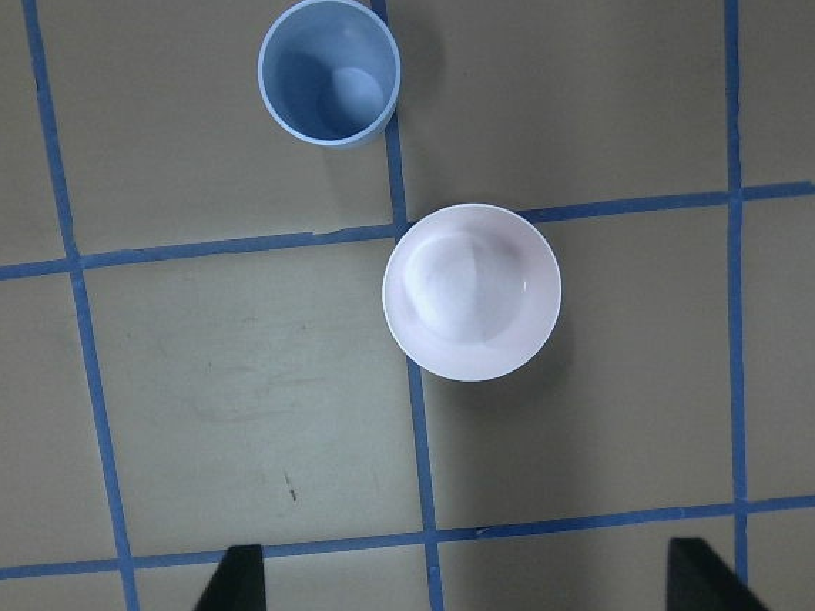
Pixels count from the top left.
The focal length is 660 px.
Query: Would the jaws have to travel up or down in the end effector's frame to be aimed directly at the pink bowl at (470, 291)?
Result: up
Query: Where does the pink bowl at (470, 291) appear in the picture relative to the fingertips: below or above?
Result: above
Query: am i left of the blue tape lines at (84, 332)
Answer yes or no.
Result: no
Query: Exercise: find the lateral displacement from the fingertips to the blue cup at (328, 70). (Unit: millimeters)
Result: 69 mm left
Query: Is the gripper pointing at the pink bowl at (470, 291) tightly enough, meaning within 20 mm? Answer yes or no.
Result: no
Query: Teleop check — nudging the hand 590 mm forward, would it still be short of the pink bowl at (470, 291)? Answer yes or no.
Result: no
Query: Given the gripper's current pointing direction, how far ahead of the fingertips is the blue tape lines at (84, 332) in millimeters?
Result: around 335 mm
